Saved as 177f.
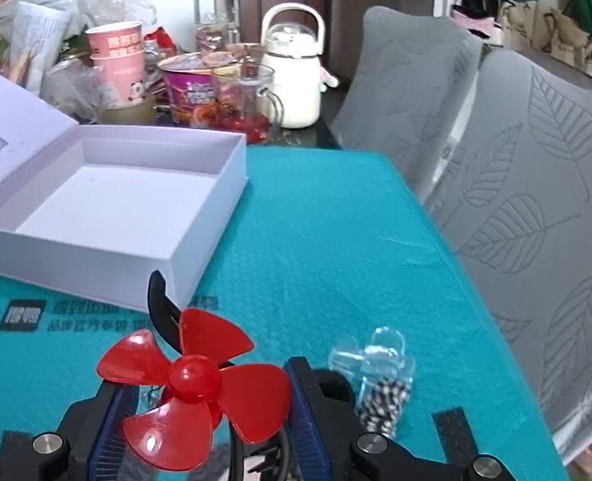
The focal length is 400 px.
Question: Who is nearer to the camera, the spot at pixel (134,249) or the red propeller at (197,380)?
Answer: The red propeller at (197,380)

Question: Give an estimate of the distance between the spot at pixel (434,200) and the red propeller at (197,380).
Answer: Roughly 0.524 m

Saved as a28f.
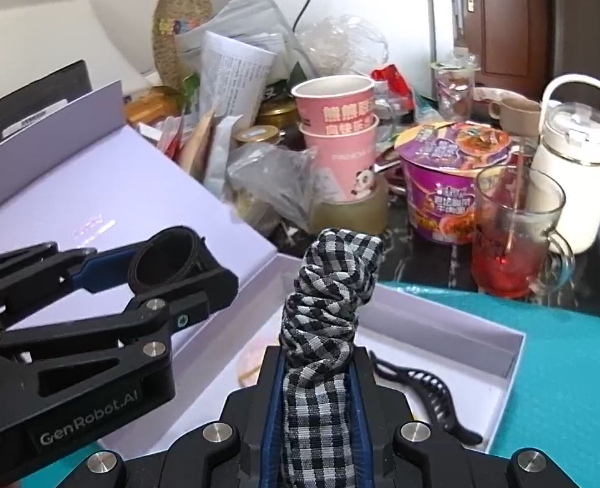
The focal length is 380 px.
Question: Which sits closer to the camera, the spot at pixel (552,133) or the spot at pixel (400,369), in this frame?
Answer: The spot at pixel (400,369)

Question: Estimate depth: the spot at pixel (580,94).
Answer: Roughly 2.307 m

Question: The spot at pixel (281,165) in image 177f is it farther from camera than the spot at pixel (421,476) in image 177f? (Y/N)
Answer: Y

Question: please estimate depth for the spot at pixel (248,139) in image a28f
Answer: Roughly 0.458 m

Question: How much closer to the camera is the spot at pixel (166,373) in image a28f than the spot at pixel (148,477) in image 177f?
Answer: 0.081 m

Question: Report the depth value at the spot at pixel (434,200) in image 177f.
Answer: Roughly 0.560 m

